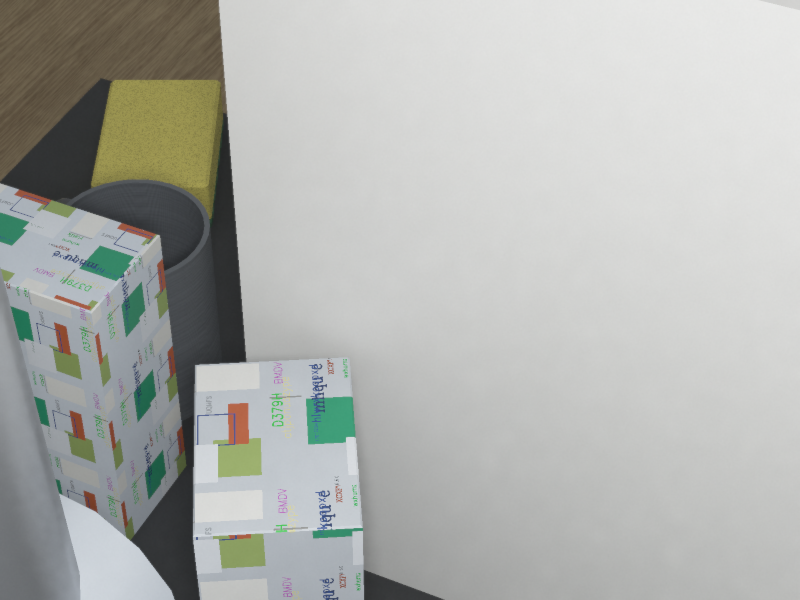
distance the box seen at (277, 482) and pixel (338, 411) about 49mm
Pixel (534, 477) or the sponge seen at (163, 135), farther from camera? the sponge seen at (163, 135)
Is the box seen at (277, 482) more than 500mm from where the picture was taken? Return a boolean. true
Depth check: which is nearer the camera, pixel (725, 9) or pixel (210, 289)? pixel (725, 9)
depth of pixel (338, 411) about 802mm
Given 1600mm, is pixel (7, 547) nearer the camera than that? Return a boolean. true
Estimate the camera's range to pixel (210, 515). about 758mm
